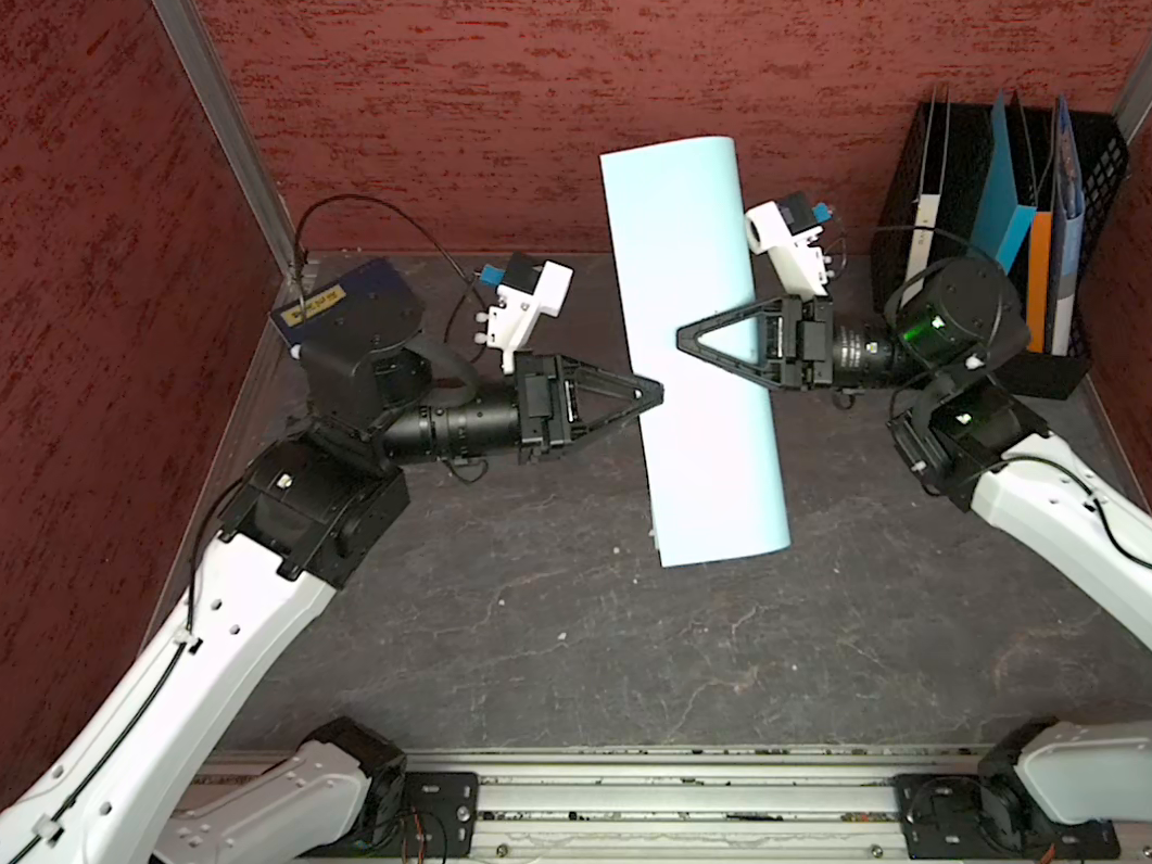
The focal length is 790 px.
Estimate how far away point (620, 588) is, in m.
0.898
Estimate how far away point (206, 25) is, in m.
0.965
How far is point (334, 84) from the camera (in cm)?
103.4
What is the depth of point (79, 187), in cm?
79.3
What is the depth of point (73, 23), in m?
0.781
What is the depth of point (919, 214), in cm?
89.5
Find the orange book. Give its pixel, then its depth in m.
(1038, 283), 0.937 m
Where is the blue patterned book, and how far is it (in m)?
(1066, 216), 0.867 m
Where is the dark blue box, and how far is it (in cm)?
(367, 315), 46.6 cm
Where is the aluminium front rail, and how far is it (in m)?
(557, 843), 0.743 m
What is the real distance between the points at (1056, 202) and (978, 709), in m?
0.559
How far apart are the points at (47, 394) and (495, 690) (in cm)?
52.9
